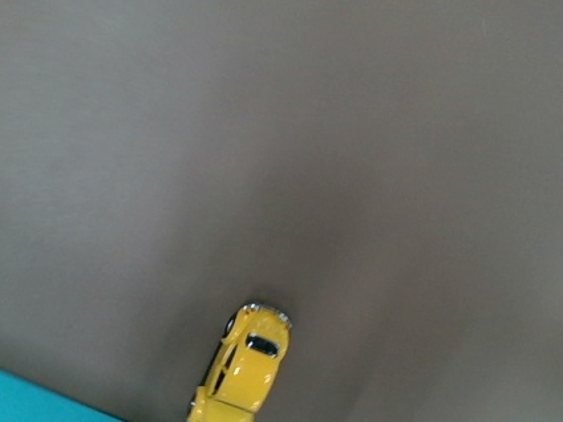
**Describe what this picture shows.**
A yellow toy car sits on a plain grey-brown surface at the bottom edge of the view, with a turquoise object in the lower left corner.

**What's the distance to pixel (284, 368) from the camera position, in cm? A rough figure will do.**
40

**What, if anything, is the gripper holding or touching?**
No gripper is visible in the photo, and nothing can be seen being held.

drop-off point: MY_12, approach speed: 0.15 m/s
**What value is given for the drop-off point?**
MY_12

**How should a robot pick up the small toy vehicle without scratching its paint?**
Grip it gently by its two sides and lift it straight up.

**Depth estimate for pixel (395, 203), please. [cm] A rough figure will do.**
40

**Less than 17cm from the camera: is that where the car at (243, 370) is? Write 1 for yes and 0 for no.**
0

